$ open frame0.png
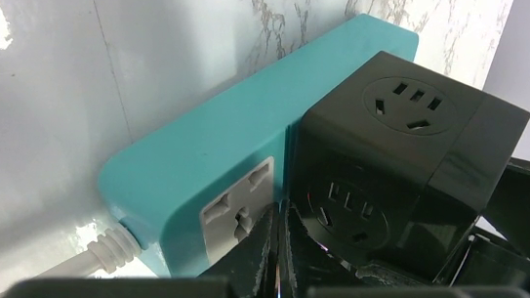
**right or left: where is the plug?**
right

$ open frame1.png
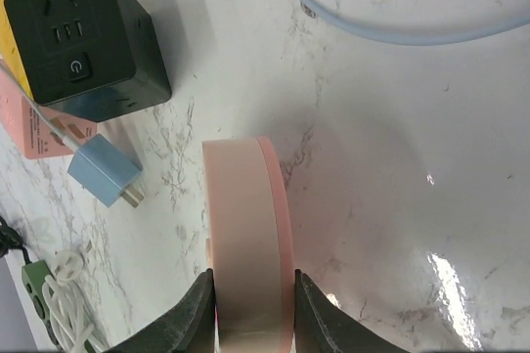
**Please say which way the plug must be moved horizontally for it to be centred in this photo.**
right

